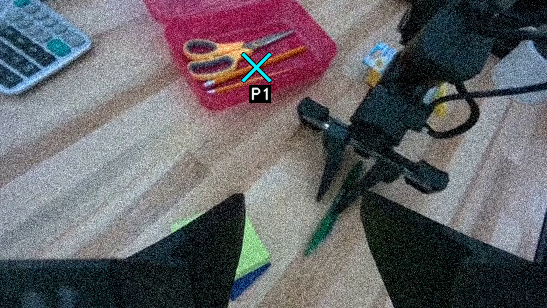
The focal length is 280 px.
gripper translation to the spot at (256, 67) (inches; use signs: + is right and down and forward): -1.6, -1.6, 12.9
